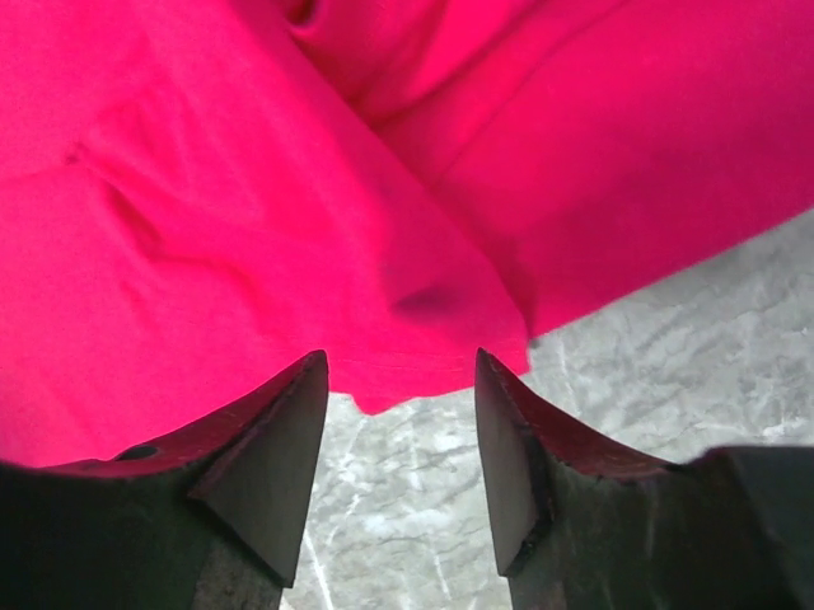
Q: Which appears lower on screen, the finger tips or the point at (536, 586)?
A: the point at (536, 586)
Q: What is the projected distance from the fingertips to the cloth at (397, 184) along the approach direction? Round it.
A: 4 cm
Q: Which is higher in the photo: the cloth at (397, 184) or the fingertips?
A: the cloth at (397, 184)
